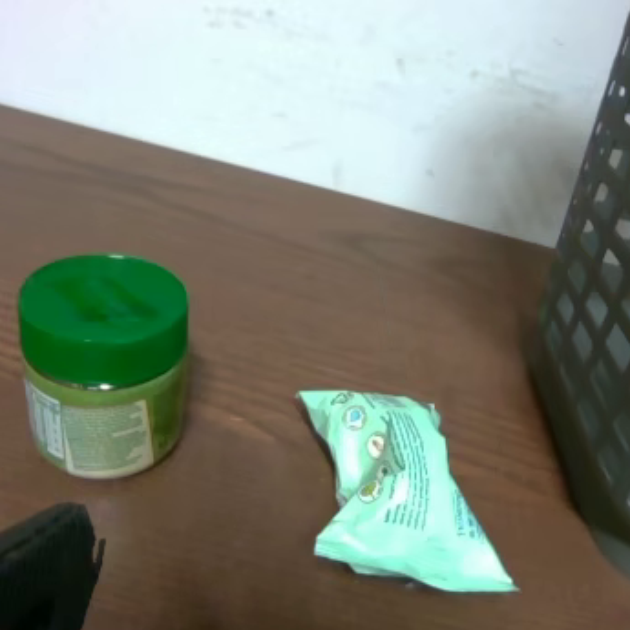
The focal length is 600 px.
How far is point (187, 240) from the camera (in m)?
0.460
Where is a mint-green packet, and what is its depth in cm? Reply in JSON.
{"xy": [402, 530], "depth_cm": 24.0}
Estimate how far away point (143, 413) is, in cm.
25.2
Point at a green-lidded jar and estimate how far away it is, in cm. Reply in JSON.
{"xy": [103, 302], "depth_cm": 24.3}
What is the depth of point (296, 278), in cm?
45.3
